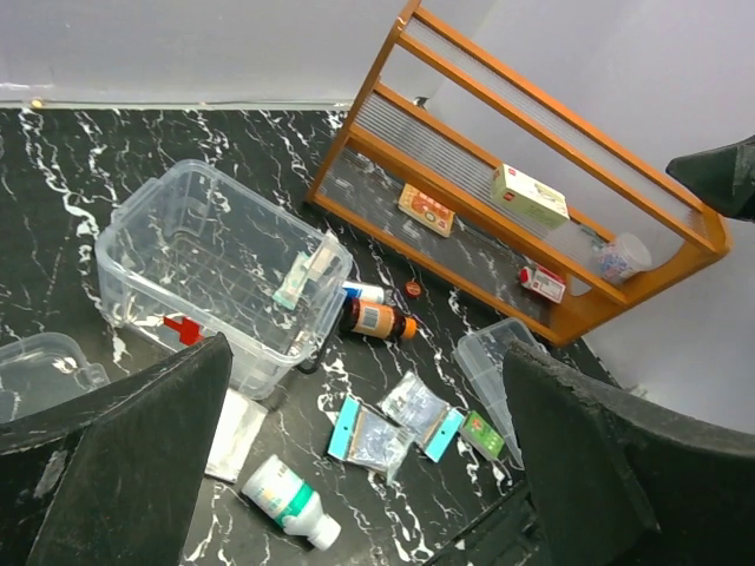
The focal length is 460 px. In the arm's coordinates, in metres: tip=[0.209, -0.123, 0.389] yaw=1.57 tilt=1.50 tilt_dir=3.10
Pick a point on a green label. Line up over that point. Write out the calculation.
Green label: at (304, 492)
Going straight down, the gripper lands at: (174, 518)
Error right in the image ≈ 0.108 m
Error up in the image ≈ 0.025 m
Image right, in the arm's axes = (cos(yaw), sin(yaw)) = (cos(1.57), sin(1.57)) = (0.001, 1.000)
Image up, in the arm's axes = (-sin(yaw), cos(yaw)) = (-1.000, 0.001)
Move = error right · image right + error up · image up = 0.108 · (0.001, 1.000) + 0.025 · (-1.000, 0.001) = (-0.025, 0.108) m
Target = tip + move = (0.209, -0.123) + (-0.025, 0.108) = (0.184, -0.015) m
Length of the move = √((-0.025)² + 0.108²) = 0.111 m
Lined up before moving (within 0.02 m)? 0.111 ≥ 0.02, so no
